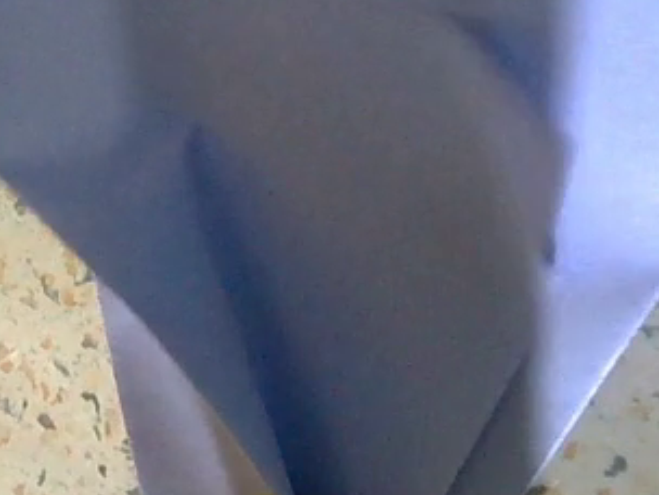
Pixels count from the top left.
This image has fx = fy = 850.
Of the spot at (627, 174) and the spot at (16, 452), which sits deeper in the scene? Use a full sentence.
Given the spot at (627, 174) and the spot at (16, 452), the farther one from the lens is the spot at (16, 452).
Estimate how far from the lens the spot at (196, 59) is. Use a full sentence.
The spot at (196, 59) has a depth from the camera of 92mm.
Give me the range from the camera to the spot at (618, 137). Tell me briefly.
The spot at (618, 137) appears at a camera distance of 76mm.
